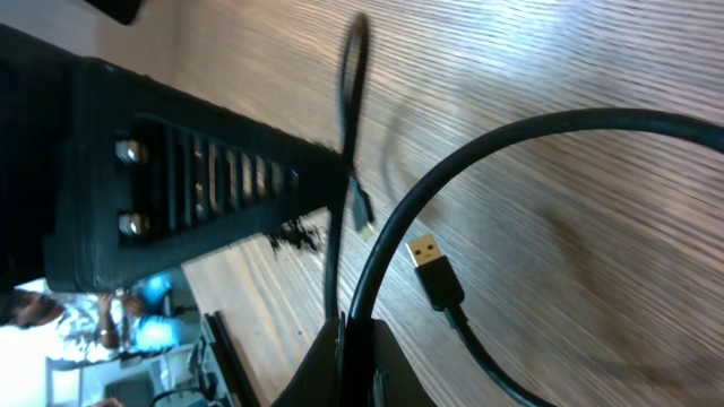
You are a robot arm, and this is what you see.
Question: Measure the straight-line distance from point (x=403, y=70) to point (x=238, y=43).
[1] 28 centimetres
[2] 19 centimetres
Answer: 1

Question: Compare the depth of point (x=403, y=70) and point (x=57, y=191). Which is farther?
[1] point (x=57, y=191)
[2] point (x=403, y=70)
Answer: 2

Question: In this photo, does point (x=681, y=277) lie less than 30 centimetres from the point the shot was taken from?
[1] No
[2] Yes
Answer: 2

